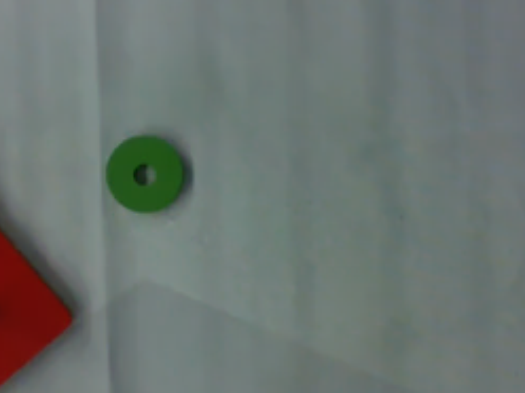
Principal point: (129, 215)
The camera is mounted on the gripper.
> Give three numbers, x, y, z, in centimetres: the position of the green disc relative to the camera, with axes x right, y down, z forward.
0.7, -1.8, 42.0
